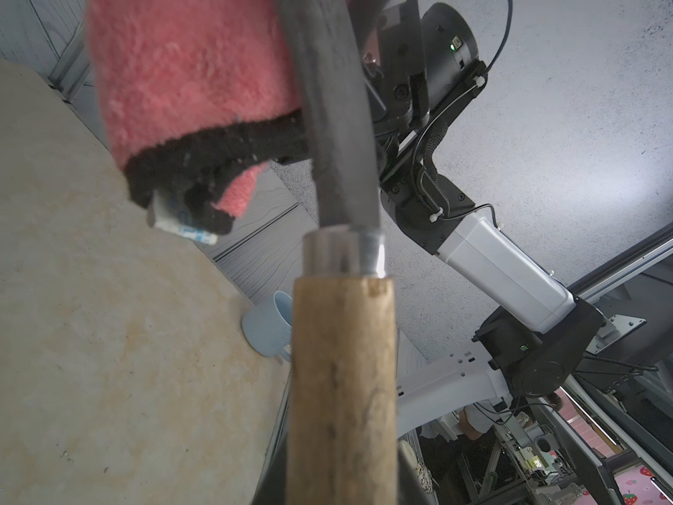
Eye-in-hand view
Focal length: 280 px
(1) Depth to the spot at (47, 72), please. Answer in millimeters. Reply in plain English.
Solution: From the lens, the spot at (47, 72) is about 509mm away.
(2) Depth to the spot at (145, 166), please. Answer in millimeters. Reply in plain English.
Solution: From the lens, the spot at (145, 166) is about 64mm away.
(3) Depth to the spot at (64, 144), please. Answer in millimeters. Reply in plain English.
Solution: From the lens, the spot at (64, 144) is about 446mm away.
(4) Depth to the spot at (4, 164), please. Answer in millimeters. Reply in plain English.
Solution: From the lens, the spot at (4, 164) is about 345mm away.
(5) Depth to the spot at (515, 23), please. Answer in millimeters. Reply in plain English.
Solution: From the lens, the spot at (515, 23) is about 519mm away.
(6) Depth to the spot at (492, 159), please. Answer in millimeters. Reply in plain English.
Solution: From the lens, the spot at (492, 159) is about 580mm away.
